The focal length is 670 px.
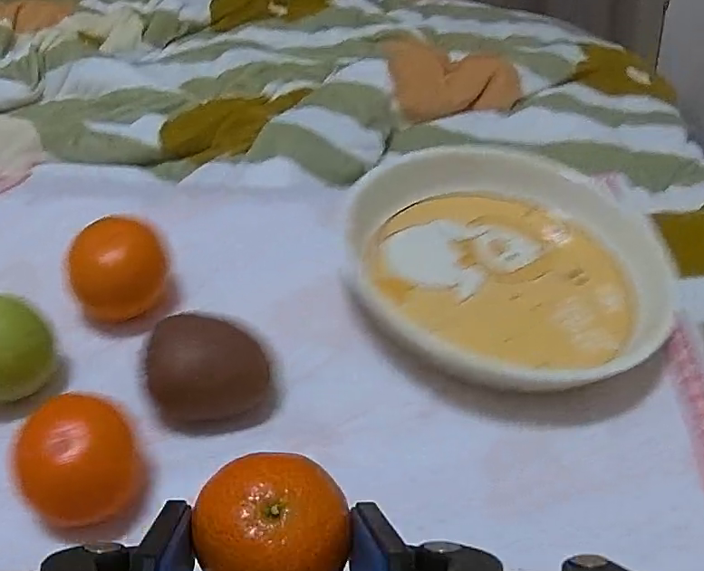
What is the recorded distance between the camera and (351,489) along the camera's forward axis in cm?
29.1

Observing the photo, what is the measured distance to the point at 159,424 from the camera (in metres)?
0.31

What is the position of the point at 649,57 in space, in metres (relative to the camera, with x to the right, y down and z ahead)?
(0.669, -0.516, 1.347)

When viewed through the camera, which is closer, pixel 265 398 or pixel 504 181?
pixel 265 398

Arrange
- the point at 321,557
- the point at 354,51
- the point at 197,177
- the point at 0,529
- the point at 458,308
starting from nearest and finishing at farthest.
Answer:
the point at 321,557, the point at 0,529, the point at 458,308, the point at 197,177, the point at 354,51

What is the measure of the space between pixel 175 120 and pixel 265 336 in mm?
575

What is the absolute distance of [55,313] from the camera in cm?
35.8

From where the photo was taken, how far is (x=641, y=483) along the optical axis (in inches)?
11.86

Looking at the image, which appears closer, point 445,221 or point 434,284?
point 434,284

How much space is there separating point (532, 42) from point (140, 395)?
1.05 metres

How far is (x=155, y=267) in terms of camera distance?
13.55 inches

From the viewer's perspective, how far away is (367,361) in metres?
0.35

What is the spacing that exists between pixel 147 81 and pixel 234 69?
0.450ft

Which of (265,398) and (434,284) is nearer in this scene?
(265,398)

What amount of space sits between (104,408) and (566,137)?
79.3 centimetres

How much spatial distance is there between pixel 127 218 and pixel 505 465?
232 millimetres

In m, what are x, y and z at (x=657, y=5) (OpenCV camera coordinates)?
(0.671, -0.613, 1.271)

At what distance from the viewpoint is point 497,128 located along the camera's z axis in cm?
91.8

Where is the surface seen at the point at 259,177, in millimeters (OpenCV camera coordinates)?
(-97, -116, 714)

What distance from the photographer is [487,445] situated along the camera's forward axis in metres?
0.31

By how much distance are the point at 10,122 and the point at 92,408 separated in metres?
0.68

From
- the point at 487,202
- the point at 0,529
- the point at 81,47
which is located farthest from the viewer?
the point at 81,47

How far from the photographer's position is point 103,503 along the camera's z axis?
0.25 metres
